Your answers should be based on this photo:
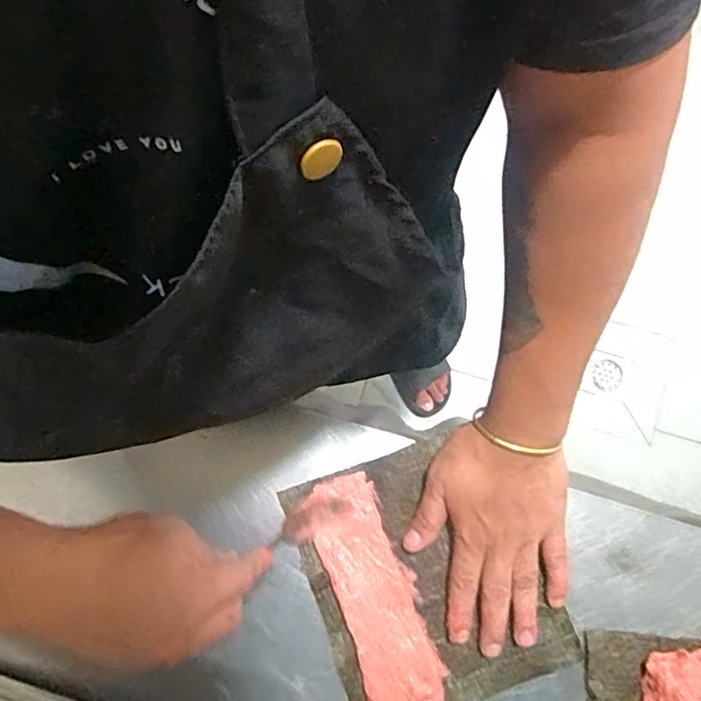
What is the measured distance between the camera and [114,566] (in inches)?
13.28

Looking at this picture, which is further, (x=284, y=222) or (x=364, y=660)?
(x=364, y=660)

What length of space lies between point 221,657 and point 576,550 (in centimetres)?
29.5

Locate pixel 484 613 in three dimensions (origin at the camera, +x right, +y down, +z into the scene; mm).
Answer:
(104, 203, 435)

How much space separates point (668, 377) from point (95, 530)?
127.4cm

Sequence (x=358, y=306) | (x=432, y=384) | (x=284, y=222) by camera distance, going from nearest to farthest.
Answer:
(x=284, y=222)
(x=358, y=306)
(x=432, y=384)

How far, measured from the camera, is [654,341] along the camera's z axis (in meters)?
1.297

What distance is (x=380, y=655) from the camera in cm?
43.9

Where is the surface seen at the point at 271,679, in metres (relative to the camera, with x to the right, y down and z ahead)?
(-0.062, 0.259, 0.452)

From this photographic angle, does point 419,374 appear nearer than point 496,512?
No

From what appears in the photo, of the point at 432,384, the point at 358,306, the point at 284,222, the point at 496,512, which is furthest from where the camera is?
the point at 432,384

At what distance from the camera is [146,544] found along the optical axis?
13.76 inches

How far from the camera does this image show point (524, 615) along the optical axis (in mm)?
436

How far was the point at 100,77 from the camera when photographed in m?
0.157

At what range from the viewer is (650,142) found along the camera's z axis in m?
0.276

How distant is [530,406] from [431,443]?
111mm

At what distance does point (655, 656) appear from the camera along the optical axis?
0.431m

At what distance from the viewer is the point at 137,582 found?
0.336 meters

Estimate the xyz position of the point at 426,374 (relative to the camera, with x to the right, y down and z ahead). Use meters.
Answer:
(0.169, 0.054, 1.251)

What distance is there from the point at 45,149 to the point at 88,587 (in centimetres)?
25.6

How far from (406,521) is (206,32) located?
0.392 m

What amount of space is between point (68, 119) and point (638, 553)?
48.2cm

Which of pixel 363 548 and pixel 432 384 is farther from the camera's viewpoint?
pixel 432 384
